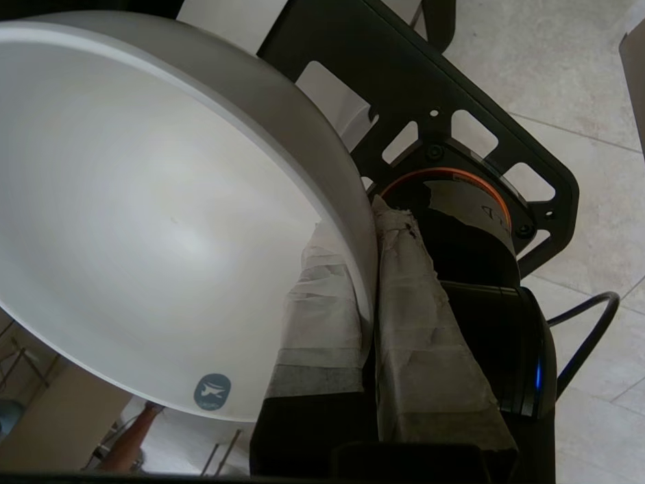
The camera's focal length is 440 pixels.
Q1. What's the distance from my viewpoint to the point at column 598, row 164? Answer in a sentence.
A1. In camera coordinates, the point at column 598, row 164 has a depth of 72.4 centimeters.

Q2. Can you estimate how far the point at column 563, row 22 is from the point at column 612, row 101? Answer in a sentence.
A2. The real-world distance between the point at column 612, row 101 and the point at column 563, row 22 is approximately 14.4 centimeters.

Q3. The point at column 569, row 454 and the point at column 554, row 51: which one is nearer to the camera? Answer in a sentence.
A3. Measured from the camera, the closer of the point at column 569, row 454 and the point at column 554, row 51 is the point at column 554, row 51.

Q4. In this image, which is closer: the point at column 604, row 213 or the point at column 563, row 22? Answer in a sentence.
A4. The point at column 604, row 213 and the point at column 563, row 22 differ in depth, and the closer of them is the point at column 563, row 22.

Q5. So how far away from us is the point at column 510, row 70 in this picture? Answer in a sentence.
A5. From where the picture was taken, the point at column 510, row 70 is about 68.2 centimeters away.

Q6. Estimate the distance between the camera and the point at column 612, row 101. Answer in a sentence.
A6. By my estimate, the point at column 612, row 101 is 65.6 centimeters from the camera.

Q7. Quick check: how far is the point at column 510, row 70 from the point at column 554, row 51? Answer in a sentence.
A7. The segment joining the point at column 510, row 70 and the point at column 554, row 51 has a length of 6.4 centimeters.

